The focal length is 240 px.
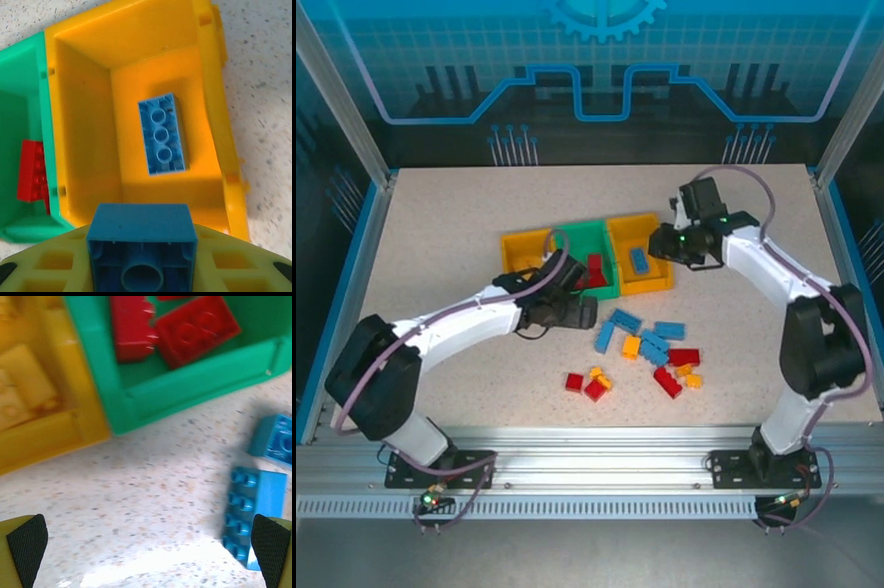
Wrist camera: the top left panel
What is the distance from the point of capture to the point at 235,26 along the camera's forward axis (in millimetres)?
200

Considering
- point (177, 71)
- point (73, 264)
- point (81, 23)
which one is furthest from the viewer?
point (177, 71)

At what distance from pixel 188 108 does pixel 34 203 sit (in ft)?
0.67

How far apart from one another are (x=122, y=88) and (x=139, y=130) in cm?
4.6

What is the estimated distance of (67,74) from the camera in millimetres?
181

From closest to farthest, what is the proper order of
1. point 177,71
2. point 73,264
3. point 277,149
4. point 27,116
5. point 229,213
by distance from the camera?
point 73,264, point 229,213, point 277,149, point 177,71, point 27,116

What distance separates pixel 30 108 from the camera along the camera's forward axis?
0.29m

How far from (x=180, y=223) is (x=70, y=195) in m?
0.12

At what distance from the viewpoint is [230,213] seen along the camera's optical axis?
129 mm

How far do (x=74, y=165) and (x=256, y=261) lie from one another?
13.8cm

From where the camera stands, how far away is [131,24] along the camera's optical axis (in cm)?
17.1

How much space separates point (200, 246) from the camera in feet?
0.23

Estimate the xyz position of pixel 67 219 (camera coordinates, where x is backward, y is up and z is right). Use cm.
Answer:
(-16.7, -5.2, -5.6)

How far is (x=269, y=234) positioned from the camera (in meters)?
0.19

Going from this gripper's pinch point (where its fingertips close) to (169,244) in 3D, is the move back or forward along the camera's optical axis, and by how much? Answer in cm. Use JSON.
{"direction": "back", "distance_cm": 2.3}

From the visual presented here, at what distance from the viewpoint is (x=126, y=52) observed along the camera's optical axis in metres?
0.21

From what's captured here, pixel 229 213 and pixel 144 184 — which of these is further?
pixel 144 184

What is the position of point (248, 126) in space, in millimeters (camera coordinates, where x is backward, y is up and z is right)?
(-194, 15, 83)

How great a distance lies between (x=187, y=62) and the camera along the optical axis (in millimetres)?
212

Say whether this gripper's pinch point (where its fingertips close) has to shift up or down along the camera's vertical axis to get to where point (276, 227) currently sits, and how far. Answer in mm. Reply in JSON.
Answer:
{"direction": "down", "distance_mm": 28}

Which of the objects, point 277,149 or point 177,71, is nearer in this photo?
point 277,149

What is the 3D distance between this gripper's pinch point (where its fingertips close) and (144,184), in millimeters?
132

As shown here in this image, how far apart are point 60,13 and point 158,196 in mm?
238

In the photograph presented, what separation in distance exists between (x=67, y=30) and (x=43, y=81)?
4.2cm

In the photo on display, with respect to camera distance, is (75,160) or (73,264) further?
(75,160)

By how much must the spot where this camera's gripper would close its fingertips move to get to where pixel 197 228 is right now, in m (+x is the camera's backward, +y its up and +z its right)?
(0.010, 0.007, 0.019)

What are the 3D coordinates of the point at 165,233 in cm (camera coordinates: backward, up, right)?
(-6.6, -2.5, 0.5)
